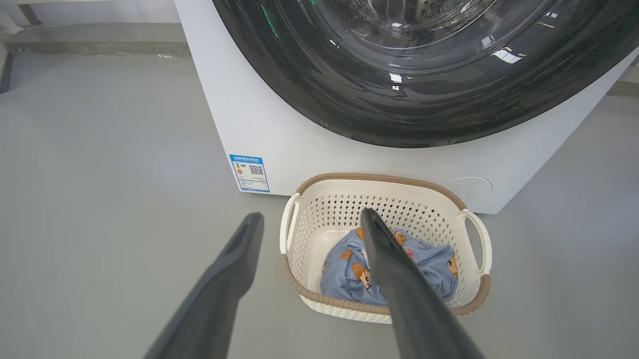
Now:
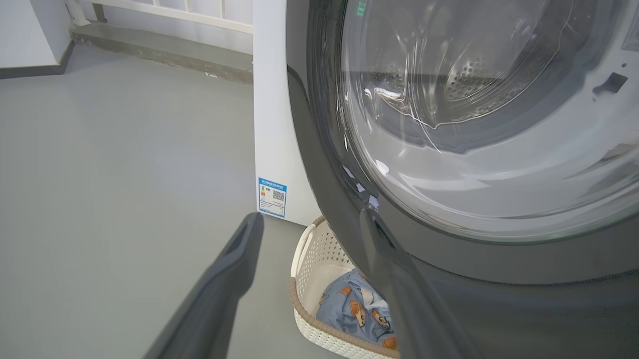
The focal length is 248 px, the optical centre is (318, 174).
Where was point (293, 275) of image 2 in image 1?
[283, 251]
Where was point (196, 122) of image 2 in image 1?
[158, 110]
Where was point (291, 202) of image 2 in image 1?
[271, 174]
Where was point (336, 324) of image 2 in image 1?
[341, 290]
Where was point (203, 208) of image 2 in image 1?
[183, 199]
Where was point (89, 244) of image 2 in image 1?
[70, 262]
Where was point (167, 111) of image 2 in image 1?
[125, 106]
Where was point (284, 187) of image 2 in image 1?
[260, 159]
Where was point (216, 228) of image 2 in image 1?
[201, 217]
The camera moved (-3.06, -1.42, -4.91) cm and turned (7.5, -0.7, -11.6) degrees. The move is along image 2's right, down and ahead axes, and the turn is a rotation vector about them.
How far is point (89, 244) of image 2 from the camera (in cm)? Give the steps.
Match in image 1: (70, 262)
Lens distortion: too large to triangulate
Estimated depth ≈ 47.6 cm
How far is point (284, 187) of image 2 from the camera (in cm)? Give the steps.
Match in image 1: (260, 159)
Lens distortion: small
With the camera's turn undone = (260, 159) rotated by (-7.5, 0.7, 11.6) degrees = (264, 180)
Parallax in x = 264 - 284 = -20 px
Pixels from centre = 264 - 318 = -54 px
Depth = (focal length × move right - pixels from centre × move ahead) / parallax = (248 × (-3.06) - (-54) × (-4.91)) / (-20) = (-758.88 - 265.14) / (-20) = -1024.02 / (-20) = 51.2 cm
